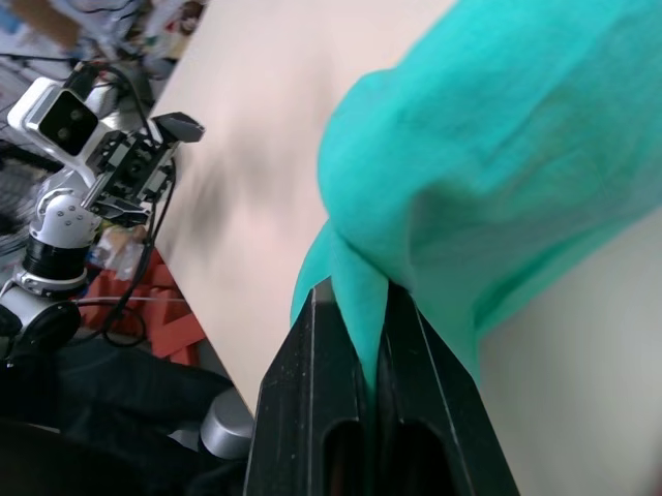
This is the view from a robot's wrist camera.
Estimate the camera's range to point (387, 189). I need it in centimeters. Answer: around 6.7cm
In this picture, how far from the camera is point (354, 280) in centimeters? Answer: around 7.0cm
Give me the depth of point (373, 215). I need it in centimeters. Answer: around 6.7cm
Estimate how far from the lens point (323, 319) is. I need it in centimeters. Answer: around 6.8cm
